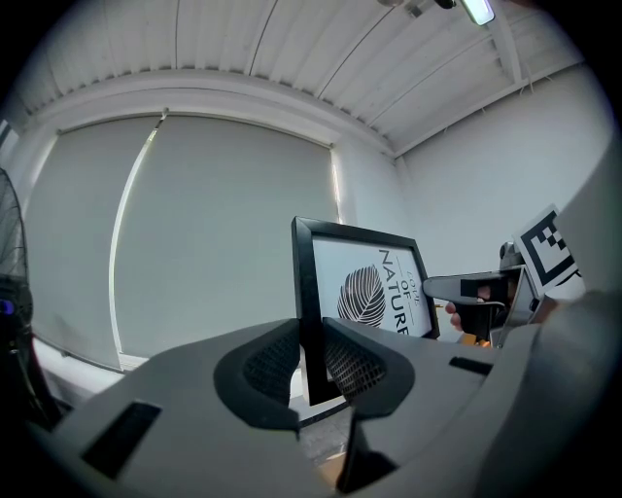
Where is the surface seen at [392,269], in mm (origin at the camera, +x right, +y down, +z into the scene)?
(87, 26, 148)

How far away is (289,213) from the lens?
4.445 ft

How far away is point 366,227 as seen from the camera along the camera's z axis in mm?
1457

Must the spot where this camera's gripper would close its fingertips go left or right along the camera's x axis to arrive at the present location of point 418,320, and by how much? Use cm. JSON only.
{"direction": "right", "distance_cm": 11.5}

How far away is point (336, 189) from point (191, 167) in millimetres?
1520

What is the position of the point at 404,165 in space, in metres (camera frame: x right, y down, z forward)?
(1.583, -1.373, 2.094)

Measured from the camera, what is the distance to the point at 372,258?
144 millimetres

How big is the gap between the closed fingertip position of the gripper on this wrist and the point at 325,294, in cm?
1.6

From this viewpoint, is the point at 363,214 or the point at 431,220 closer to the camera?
the point at 363,214

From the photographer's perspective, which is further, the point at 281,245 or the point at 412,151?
the point at 412,151

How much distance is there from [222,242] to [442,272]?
254.2 centimetres

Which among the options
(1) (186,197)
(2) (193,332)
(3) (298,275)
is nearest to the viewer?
(3) (298,275)

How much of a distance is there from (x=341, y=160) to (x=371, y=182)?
460 mm

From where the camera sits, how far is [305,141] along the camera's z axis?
1.65 meters

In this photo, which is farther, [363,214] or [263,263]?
[363,214]

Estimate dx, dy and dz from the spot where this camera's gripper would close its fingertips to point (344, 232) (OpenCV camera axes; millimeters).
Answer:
(24, -66, 32)

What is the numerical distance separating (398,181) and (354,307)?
2.70m

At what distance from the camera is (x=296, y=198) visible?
4.676ft

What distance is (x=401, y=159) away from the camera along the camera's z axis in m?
2.13

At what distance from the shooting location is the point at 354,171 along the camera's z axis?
156.7 centimetres

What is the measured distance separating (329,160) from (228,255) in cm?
165.6

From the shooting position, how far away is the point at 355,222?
1.42m

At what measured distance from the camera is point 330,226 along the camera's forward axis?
13.9 cm

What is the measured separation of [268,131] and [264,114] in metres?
0.21

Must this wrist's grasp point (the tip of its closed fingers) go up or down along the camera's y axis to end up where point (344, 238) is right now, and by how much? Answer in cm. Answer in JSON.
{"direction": "up", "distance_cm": 6.1}

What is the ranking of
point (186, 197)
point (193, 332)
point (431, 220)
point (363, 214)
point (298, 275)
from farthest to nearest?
point (431, 220) → point (363, 214) → point (186, 197) → point (193, 332) → point (298, 275)

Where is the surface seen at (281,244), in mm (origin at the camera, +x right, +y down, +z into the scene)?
(-265, -14, 1265)
